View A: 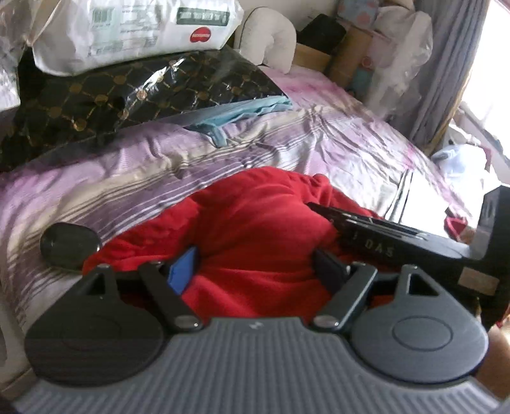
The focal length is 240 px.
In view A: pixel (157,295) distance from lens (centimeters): 7
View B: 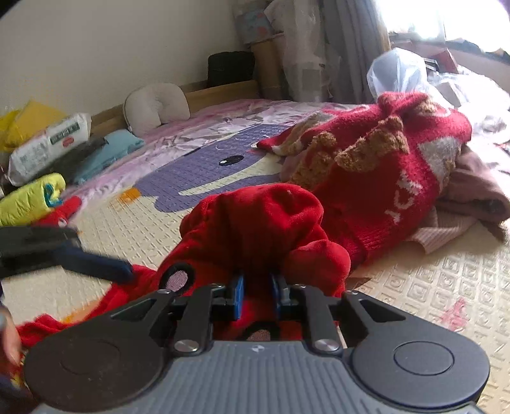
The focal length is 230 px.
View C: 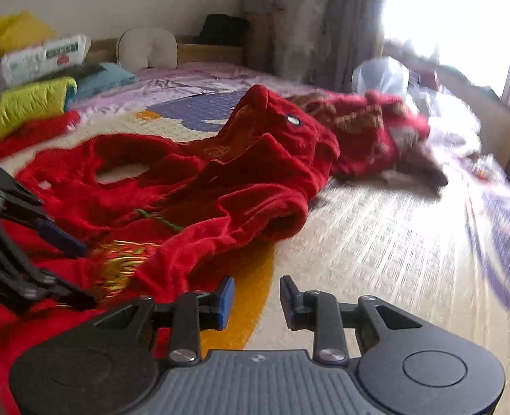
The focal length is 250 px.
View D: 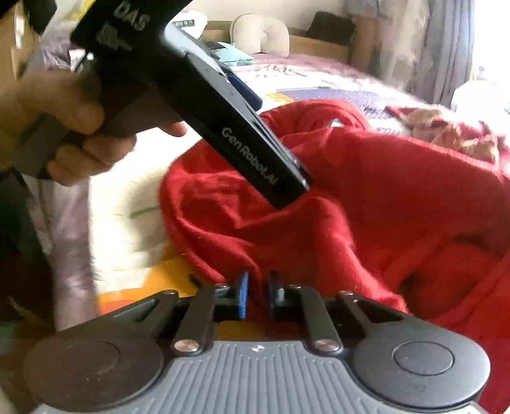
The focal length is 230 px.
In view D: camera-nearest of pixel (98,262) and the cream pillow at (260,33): pixel (98,262)
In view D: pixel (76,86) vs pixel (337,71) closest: pixel (76,86)
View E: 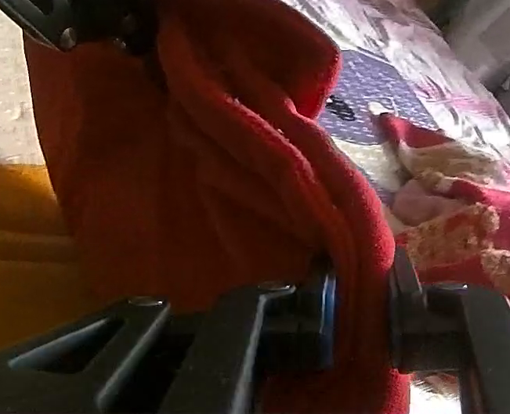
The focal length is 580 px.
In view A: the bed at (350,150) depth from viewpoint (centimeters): 67
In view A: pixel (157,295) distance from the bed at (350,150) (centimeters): 71
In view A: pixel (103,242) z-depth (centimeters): 24
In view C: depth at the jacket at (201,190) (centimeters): 25
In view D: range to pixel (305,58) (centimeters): 118
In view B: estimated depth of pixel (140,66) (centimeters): 113
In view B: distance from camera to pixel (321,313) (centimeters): 7
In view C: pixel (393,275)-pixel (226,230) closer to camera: pixel (226,230)
